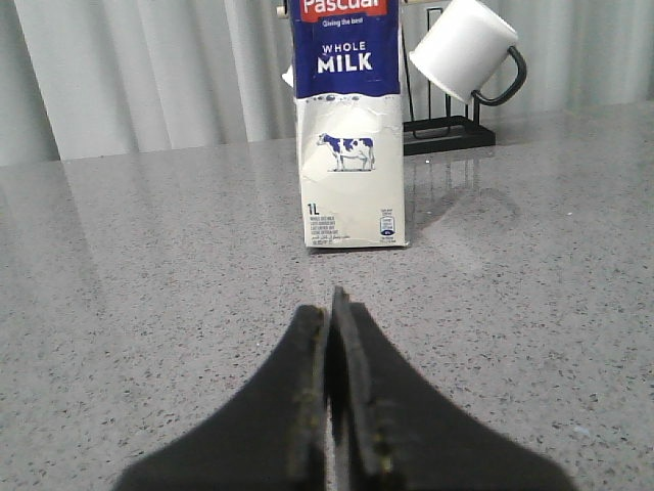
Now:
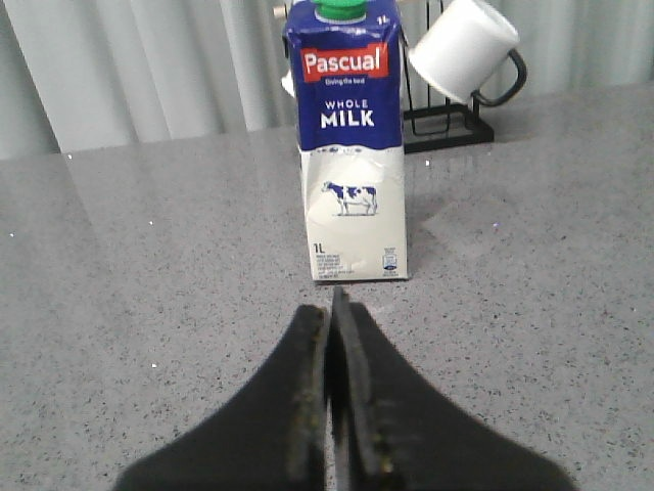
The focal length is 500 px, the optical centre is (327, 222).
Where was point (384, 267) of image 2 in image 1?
[381, 232]
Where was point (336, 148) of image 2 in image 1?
[333, 97]
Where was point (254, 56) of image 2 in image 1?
[258, 68]
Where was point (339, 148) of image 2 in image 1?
[336, 97]
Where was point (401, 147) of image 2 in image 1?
[399, 96]
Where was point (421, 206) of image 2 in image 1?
[421, 193]
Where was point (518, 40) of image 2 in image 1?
[518, 38]
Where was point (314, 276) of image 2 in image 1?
[307, 243]
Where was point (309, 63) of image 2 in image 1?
[306, 3]
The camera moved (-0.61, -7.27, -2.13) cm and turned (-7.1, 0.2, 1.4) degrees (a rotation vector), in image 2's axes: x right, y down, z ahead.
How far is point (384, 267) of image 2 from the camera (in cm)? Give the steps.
Match in image 1: (381, 232)
Lens distortion: small
Without the rotation = (381, 232) rotated by (7.1, -0.2, -1.4) degrees = (379, 169)
Disparity in y = 169 - 267 = -98 px
Pixels from centre = 169 - 222 = -53 px
Depth = (focal length * move down - pixels from centre * move ahead) / disparity = (500 * (-7.27) - (-53) * (-2.13)) / (-98) = (-3635 - 112.89) / (-98) = -3747.89 / (-98) = 38.2 cm
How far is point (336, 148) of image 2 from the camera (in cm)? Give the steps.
Match in image 1: (333, 97)
Lens distortion: small
Without the rotation = (333, 97) rotated by (7.1, -0.2, -1.4) degrees = (328, 29)
Disparity in y = 29 - 148 = -119 px
Pixels from centre = 29 - 222 = -193 px
Depth = (focal length * move down - pixels from centre * move ahead) / disparity = (500 * (-7.27) - (-193) * (-2.13)) / (-119) = (-3635 - 411.09) / (-119) = -4046.09 / (-119) = 34.0 cm
